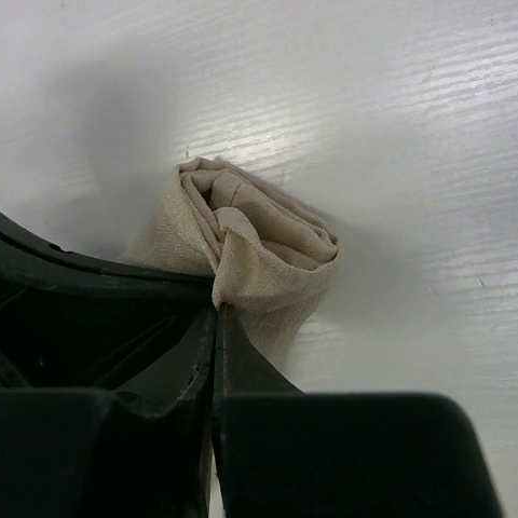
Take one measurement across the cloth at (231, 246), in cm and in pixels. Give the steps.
Real size ≈ 7.2 cm
Endpoints: (159, 200), (318, 302)
Size in the image = √((318 − 159)² + (302 − 200)²) = 189 px
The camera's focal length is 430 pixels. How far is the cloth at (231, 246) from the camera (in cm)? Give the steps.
Distance from the camera = focal length × real size / size in the image = 430 × 7.2 / 189 = 16.4 cm
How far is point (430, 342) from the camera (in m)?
0.167
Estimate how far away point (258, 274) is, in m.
0.148
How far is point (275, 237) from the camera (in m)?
0.162
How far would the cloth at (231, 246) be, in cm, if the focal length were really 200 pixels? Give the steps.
Distance from the camera = focal length × real size / size in the image = 200 × 7.2 / 189 = 7.6 cm
